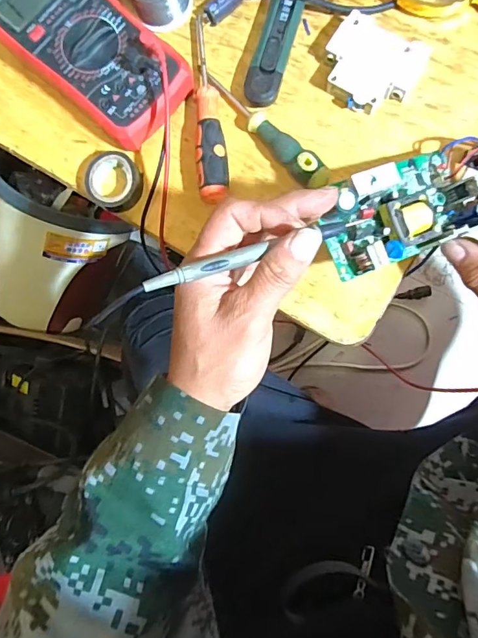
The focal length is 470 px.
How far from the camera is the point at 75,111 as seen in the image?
1.344ft

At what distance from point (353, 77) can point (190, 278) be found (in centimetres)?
23.4

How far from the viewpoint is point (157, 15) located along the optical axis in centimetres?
40.0

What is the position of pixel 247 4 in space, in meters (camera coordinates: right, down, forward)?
(0.008, -0.279, 0.398)

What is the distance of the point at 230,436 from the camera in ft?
1.017

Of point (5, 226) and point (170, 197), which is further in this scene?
point (5, 226)

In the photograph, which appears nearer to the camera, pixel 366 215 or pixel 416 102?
pixel 366 215

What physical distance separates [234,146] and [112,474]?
272mm

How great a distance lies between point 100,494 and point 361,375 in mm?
683

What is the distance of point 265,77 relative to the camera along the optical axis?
373mm

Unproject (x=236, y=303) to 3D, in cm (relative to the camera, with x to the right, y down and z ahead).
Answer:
(-0.1, -0.9, 26.7)

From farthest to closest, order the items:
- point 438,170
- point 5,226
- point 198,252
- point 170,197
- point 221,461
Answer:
point 5,226, point 170,197, point 438,170, point 221,461, point 198,252

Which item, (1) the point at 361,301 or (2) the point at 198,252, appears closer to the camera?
(2) the point at 198,252

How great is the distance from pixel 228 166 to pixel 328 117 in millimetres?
96

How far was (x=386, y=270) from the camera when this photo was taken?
0.364 meters

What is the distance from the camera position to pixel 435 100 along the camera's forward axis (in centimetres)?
37.6

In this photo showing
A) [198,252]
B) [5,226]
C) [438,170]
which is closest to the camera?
[198,252]

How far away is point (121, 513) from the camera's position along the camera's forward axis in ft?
0.920

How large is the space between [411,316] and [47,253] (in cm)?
65.7

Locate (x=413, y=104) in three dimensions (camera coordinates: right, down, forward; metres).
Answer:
(0.147, -0.181, 0.379)

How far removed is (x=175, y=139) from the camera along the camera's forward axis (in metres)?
0.400

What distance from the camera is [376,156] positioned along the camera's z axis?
15.03 inches
